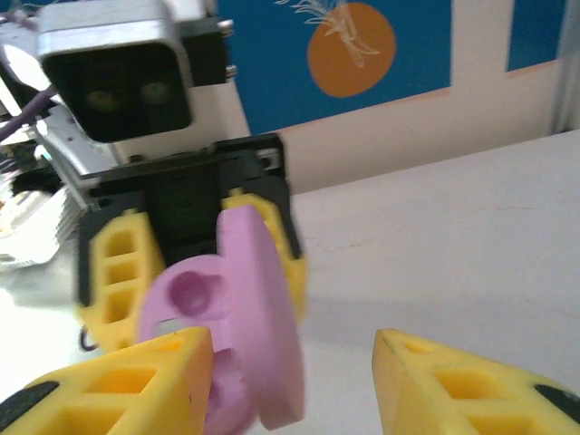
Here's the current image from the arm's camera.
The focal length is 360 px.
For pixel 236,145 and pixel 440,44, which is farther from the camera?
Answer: pixel 440,44
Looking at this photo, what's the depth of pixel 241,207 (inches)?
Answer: 3.9 in
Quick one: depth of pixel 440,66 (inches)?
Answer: 26.8 in
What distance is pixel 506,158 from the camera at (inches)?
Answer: 27.0 in
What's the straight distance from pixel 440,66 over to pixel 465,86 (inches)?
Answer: 2.8 in
